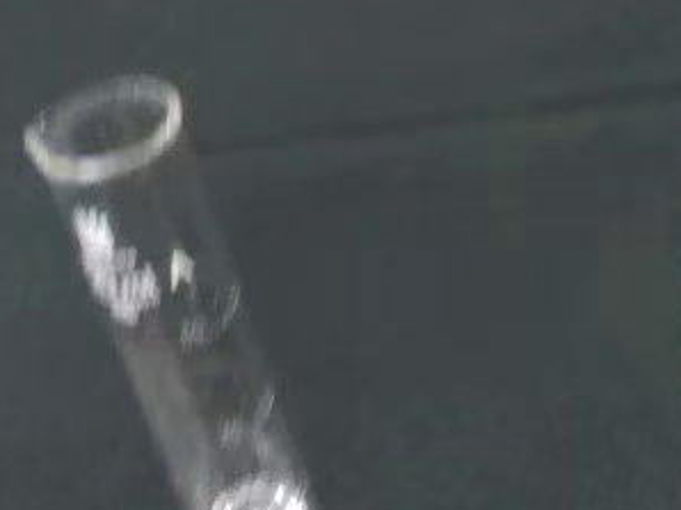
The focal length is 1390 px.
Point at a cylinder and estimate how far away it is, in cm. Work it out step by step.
Location: (165, 307)
Endpoints: (131, 381), (256, 338)
Apparent span = √((256 - 131)² + (381 - 338)²) = 132 px
True span ≈ 2.6 cm
Distance = focal length × true span / apparent span = 1390 × 2.6 / 132 = 27.4 cm
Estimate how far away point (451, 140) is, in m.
0.55
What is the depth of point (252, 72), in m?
0.63
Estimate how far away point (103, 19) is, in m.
0.71
